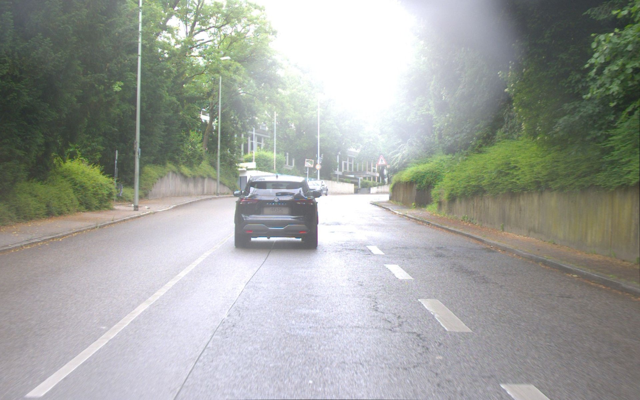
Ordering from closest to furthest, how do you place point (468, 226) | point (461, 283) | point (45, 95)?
point (461, 283) < point (45, 95) < point (468, 226)

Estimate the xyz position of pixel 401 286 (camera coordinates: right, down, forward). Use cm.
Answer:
(117, 127, 1599)

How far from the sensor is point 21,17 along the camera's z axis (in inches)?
1113

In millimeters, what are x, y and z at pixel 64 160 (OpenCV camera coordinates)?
(-9057, -1246, 40843)

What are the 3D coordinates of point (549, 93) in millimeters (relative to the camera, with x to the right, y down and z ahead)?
(5338, -2339, 26313)

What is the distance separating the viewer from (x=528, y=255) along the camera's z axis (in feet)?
78.0

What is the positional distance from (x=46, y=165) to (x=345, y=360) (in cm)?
3216

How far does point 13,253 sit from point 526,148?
1580cm

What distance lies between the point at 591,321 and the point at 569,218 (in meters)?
14.3

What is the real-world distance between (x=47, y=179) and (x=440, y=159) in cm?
2839

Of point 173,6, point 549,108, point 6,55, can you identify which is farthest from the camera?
point 173,6

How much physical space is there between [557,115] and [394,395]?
18.4m

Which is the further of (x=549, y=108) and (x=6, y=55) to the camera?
(x=6, y=55)

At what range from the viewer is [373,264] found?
784 inches

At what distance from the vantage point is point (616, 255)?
2163cm

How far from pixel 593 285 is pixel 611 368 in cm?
804

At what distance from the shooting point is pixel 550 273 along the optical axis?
1902 centimetres

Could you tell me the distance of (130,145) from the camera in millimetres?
59064

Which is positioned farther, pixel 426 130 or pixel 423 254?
pixel 426 130

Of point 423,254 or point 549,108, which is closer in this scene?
point 423,254

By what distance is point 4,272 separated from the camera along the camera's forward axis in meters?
18.6

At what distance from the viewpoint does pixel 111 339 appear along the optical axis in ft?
35.3

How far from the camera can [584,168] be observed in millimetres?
24475
